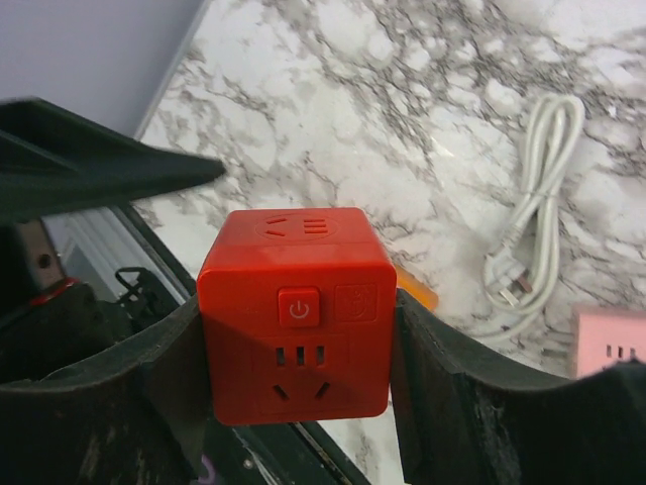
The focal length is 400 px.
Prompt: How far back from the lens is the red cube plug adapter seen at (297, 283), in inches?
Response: Looks like 4.5 in.

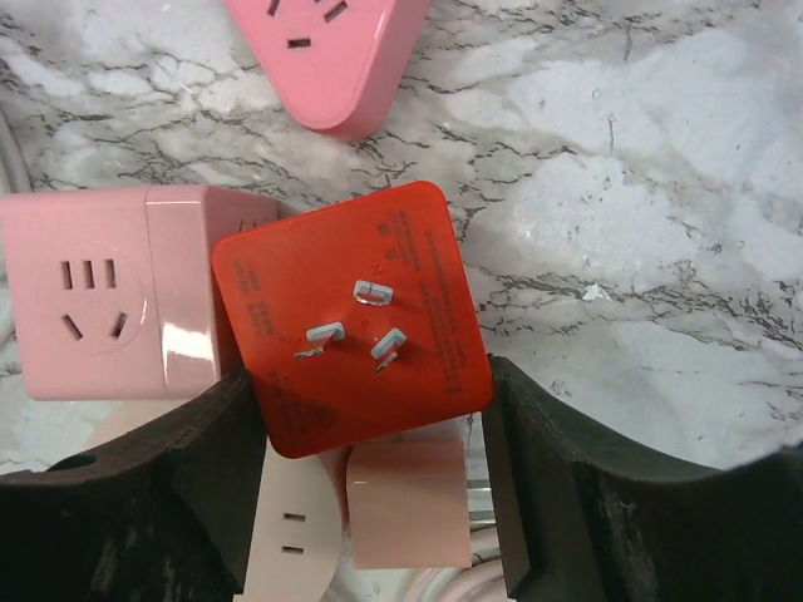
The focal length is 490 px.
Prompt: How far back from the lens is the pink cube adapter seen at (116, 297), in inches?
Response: Looks like 5.2 in.

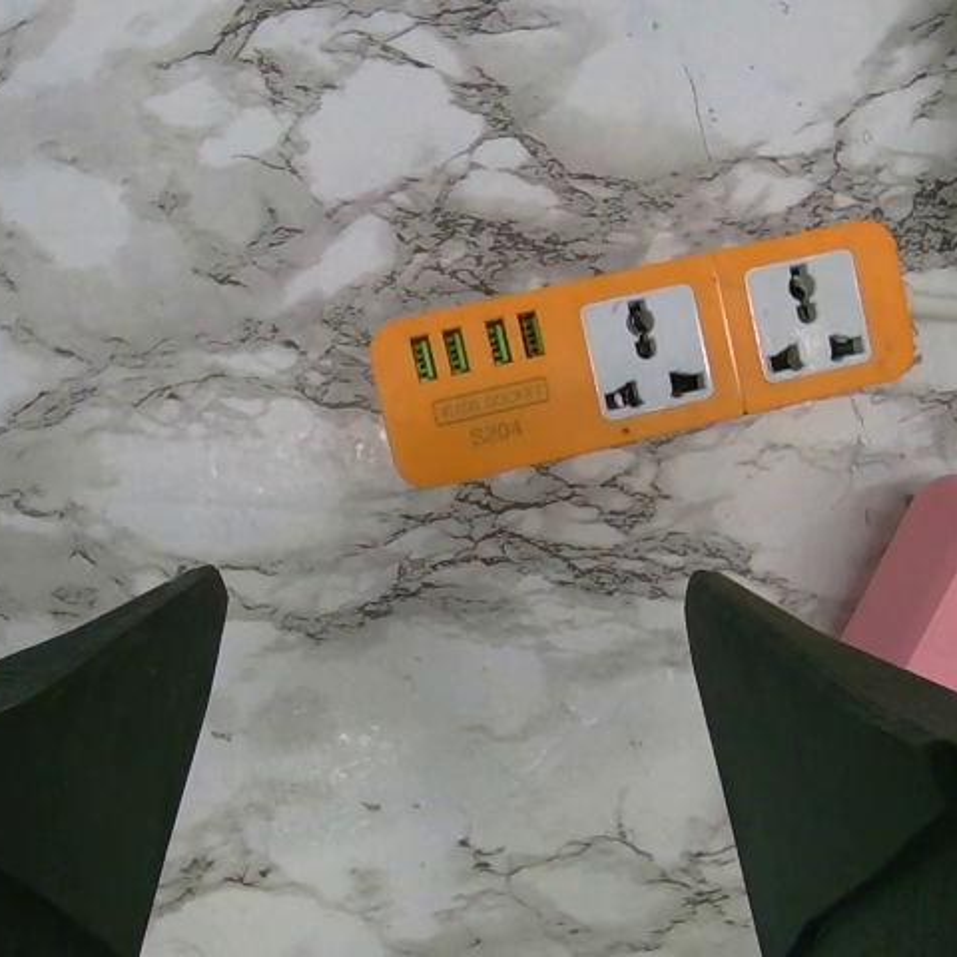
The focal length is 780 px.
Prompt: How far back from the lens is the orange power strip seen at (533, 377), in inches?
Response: Looks like 8.8 in.

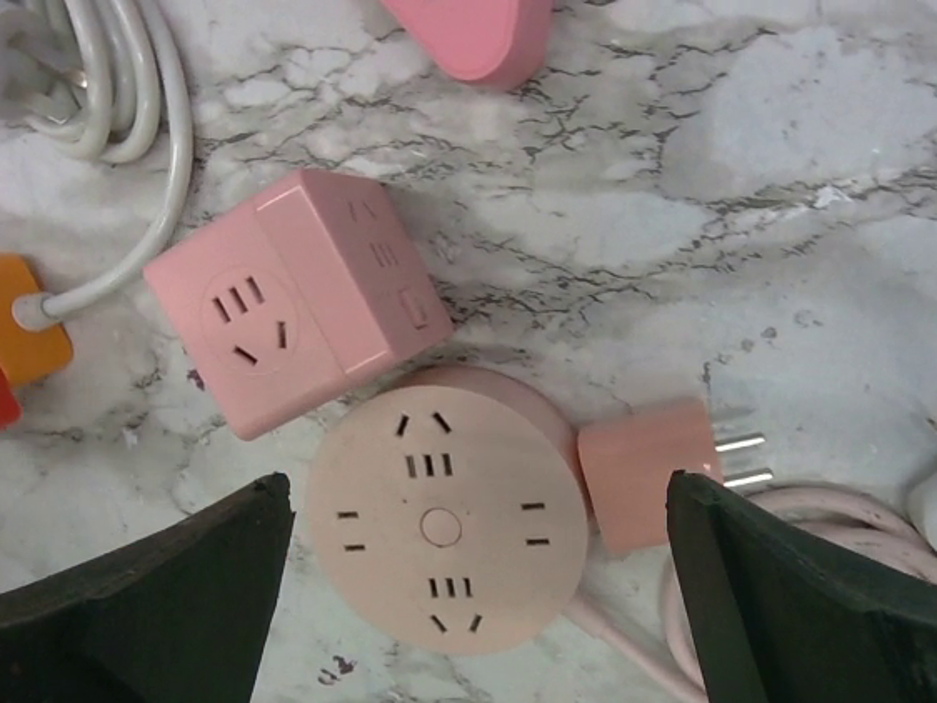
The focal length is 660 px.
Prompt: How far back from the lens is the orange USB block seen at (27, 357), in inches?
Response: Looks like 9.8 in.

